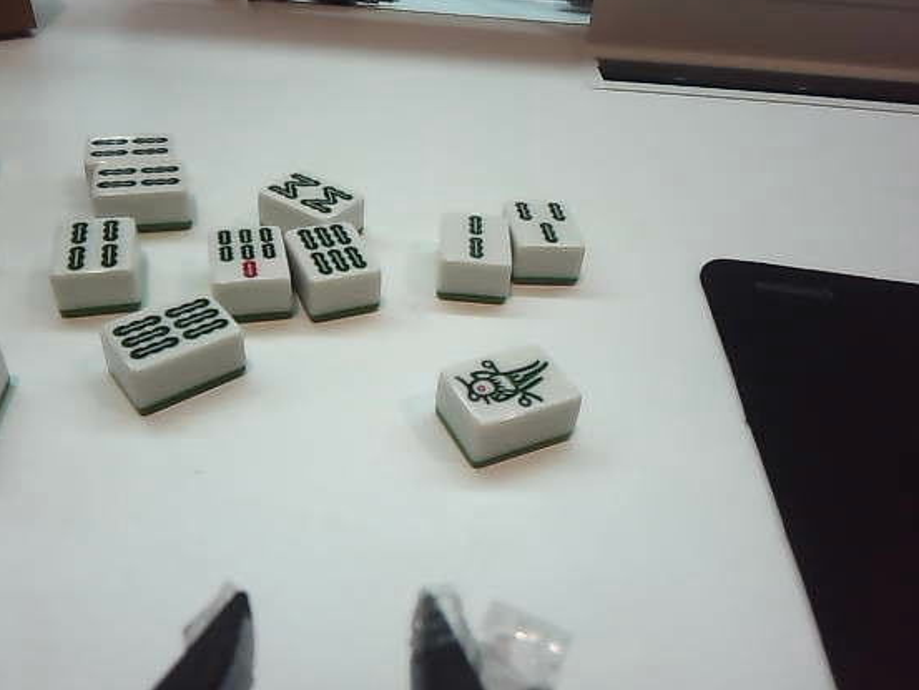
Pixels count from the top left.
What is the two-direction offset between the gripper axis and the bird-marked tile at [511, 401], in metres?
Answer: Right: 0.044 metres, down: 0.073 metres
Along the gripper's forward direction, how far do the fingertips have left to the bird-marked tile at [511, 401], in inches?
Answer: Approx. 6.0 inches
